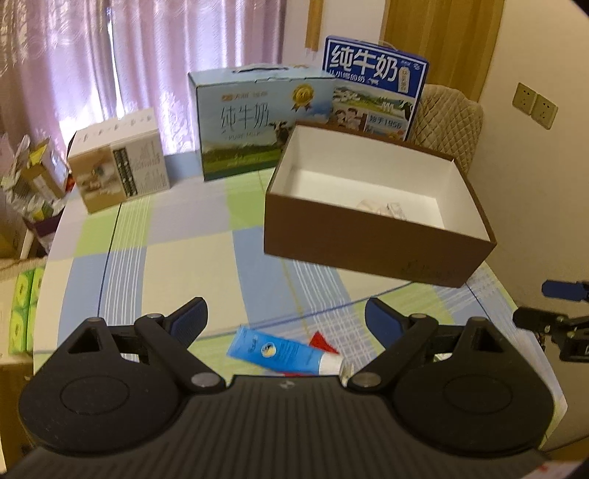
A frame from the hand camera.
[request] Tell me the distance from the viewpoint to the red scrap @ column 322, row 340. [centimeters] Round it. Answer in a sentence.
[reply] The scene depth at the red scrap @ column 322, row 340 is 32 cm.
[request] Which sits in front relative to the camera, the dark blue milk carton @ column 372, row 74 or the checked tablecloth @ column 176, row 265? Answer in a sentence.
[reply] Comparing the dark blue milk carton @ column 372, row 74 and the checked tablecloth @ column 176, row 265, the smaller distance from the camera belongs to the checked tablecloth.
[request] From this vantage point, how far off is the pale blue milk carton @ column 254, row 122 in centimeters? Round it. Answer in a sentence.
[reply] Seen from the camera, the pale blue milk carton @ column 254, row 122 lies at a depth of 48 cm.
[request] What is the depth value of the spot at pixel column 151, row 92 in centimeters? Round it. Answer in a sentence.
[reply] In this image, the depth of the spot at pixel column 151, row 92 is roughly 114 cm.
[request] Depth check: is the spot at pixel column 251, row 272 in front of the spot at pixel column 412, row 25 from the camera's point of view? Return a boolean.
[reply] True
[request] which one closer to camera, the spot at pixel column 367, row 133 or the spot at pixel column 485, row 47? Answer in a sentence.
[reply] In the depth comparison of the spot at pixel column 367, row 133 and the spot at pixel column 485, row 47, the closer one is the spot at pixel column 367, row 133.
